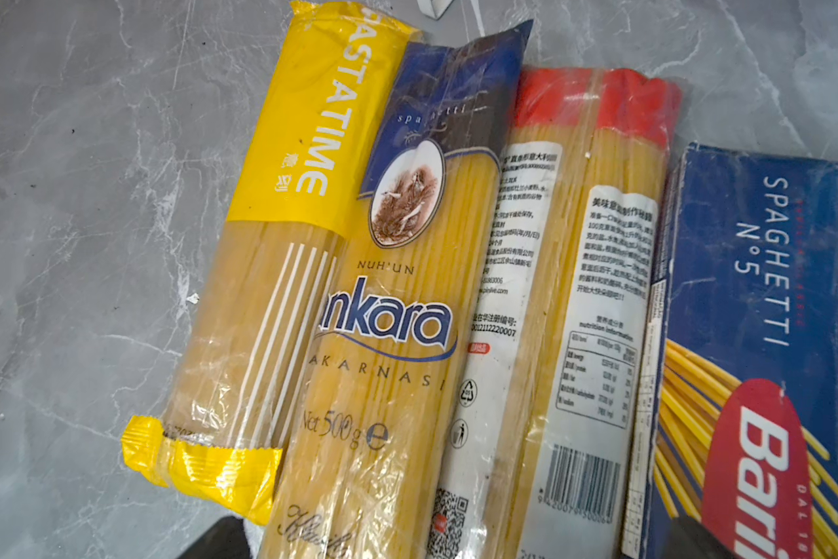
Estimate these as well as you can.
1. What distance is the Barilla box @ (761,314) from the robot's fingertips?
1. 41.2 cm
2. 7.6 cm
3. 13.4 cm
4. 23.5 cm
3
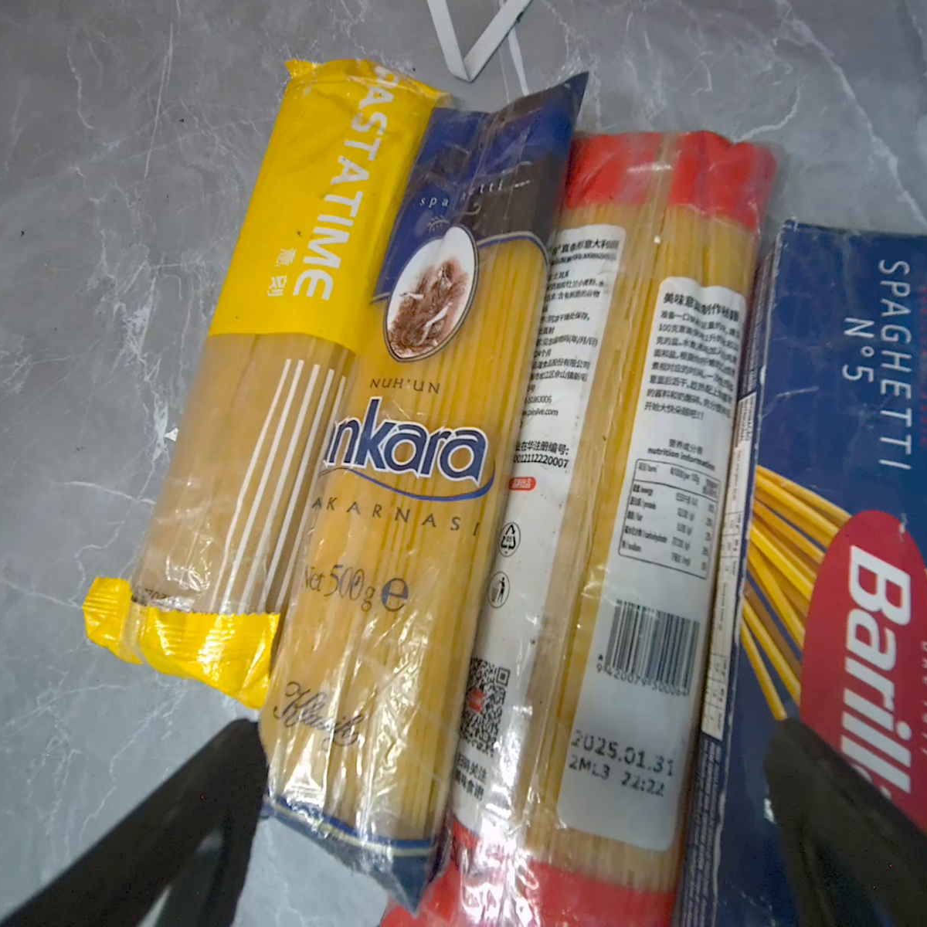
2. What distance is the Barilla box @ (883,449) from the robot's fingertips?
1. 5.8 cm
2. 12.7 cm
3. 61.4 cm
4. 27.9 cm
2
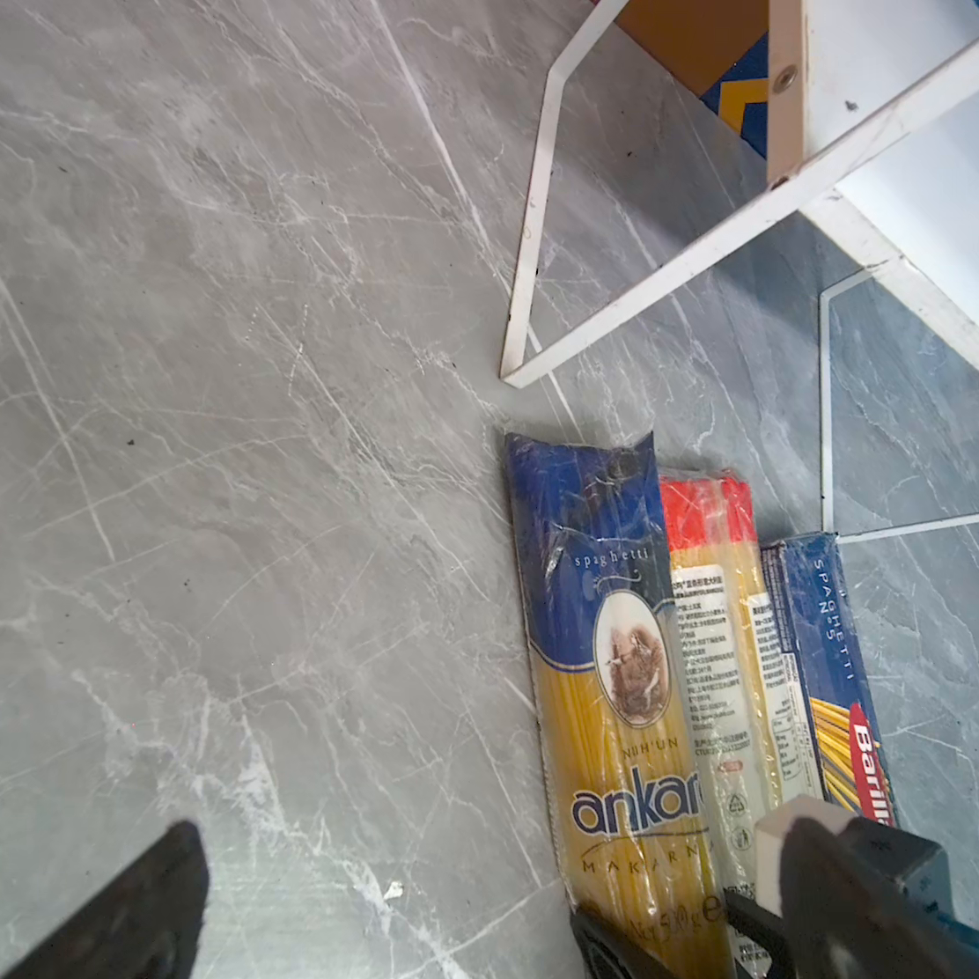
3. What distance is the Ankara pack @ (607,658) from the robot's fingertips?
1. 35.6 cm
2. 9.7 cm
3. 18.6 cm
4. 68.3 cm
3
